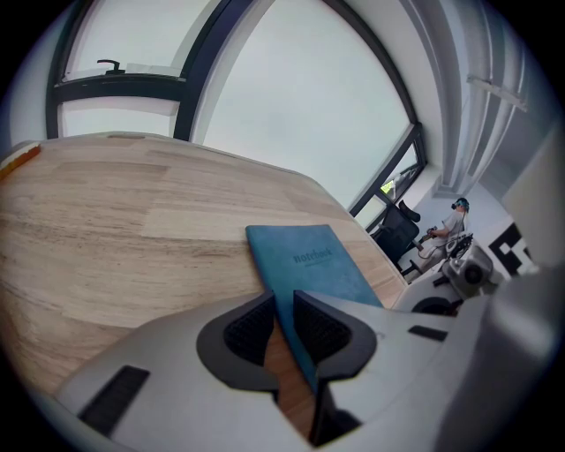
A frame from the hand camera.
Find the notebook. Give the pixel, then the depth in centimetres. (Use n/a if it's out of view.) (310,265), 15 cm
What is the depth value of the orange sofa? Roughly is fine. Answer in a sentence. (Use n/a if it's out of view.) n/a
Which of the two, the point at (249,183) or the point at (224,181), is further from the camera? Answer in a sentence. My answer is the point at (249,183).
